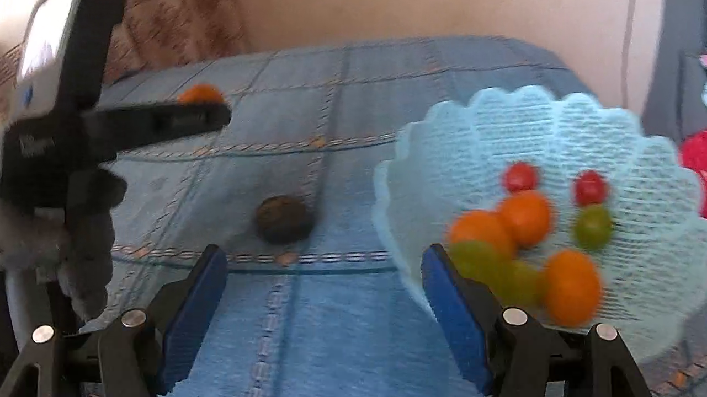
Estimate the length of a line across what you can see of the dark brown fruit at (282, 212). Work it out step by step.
Physical span ≈ 3.5 cm
Endpoints: (280, 195), (288, 244)
Span in pixels = √((288 - 280)² + (244 - 195)²) = 50 px
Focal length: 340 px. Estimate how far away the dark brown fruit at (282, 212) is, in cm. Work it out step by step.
Depth = focal length × physical span / span in pixels = 340 × 3.5 / 50 = 23.8 cm
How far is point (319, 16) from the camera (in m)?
1.11
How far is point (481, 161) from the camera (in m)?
0.23
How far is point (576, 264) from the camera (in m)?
0.13
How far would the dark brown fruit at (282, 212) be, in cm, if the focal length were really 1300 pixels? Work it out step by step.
Depth = focal length × physical span / span in pixels = 1300 × 3.5 / 50 = 91.0 cm
